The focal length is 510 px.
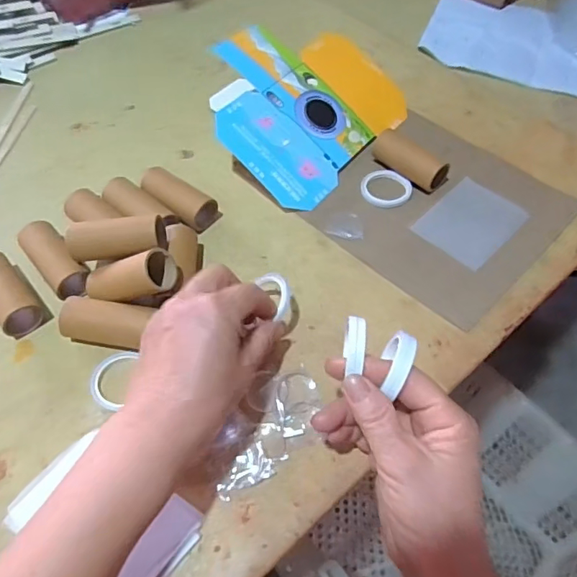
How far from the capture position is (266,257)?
0.448 m

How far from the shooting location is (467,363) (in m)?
0.390

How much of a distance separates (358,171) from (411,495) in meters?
0.331

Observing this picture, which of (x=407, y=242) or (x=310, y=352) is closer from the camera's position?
(x=310, y=352)

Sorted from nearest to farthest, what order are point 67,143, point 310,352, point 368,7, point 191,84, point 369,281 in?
point 310,352
point 369,281
point 67,143
point 191,84
point 368,7

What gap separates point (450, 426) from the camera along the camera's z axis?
288 mm

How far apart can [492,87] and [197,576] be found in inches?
23.04

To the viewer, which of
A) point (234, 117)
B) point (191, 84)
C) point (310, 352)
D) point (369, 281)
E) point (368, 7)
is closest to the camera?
point (310, 352)

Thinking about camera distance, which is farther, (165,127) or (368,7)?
(368,7)

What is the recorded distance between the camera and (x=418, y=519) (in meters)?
0.264

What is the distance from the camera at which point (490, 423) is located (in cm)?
86.0

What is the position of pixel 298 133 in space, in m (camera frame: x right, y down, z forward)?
(0.010, -0.155, 0.502)

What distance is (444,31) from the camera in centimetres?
69.1

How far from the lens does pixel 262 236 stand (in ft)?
1.522

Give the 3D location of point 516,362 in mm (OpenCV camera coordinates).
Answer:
(547, 177, 1249)

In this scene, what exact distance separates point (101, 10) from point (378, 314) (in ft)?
1.923

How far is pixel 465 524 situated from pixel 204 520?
156mm

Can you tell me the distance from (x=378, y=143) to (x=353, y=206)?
7.7cm

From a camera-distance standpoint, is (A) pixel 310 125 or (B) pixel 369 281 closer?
(B) pixel 369 281

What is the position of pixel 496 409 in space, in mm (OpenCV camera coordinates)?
(335, 194, 844)

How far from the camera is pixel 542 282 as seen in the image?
1.438 feet

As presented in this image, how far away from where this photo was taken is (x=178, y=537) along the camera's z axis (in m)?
0.316

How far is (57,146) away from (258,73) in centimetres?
22.8
